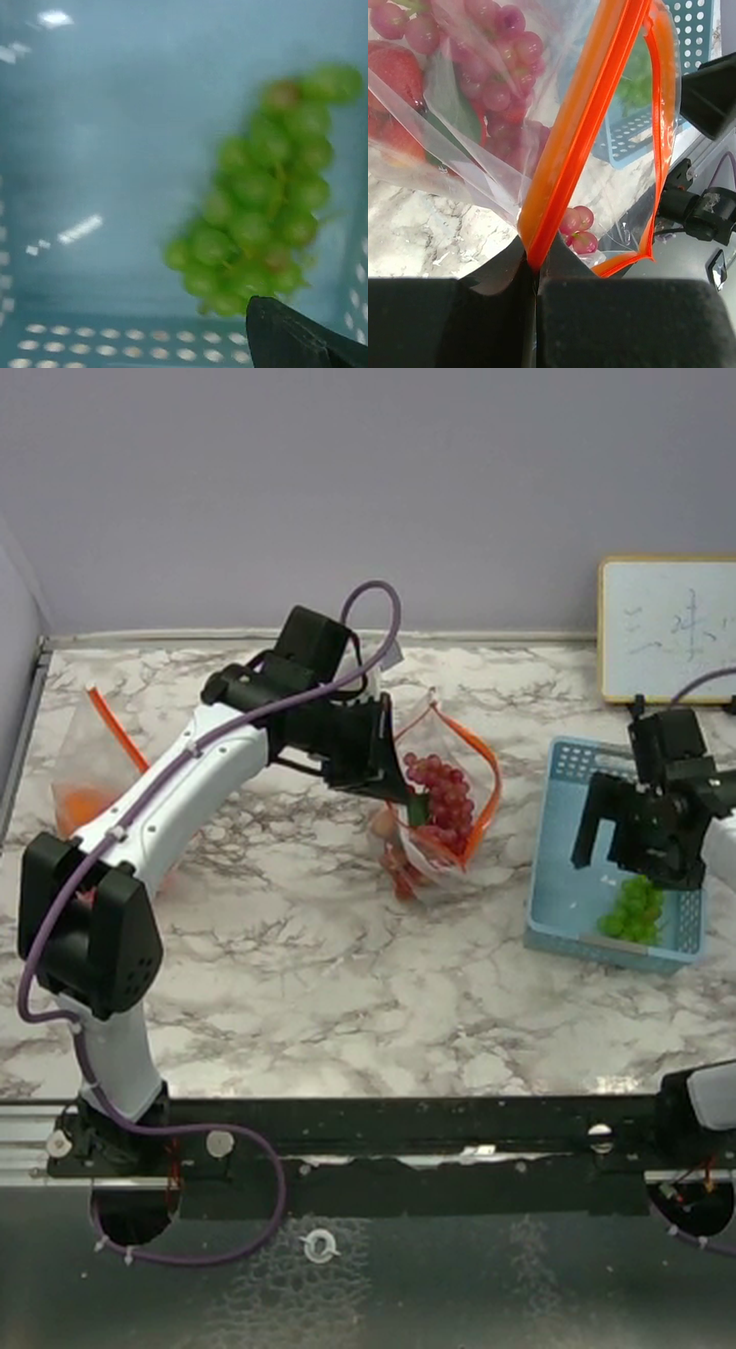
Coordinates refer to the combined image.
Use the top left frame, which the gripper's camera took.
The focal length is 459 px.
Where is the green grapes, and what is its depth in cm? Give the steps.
Location: (264, 195)
Edge pixels: (212, 311), (343, 64)
Size in the image = sqrt((343 - 212)^2 + (311 - 64)^2) = 280 px
Actual size ≈ 13.3 cm
Distance = focal length * actual size / size in the image = 459 * 13.3 / 280 = 21.8 cm
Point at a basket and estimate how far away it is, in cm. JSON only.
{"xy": [108, 143], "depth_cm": 24.4}
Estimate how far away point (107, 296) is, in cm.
28.1
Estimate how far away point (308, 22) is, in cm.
21.3
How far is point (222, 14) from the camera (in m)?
0.215
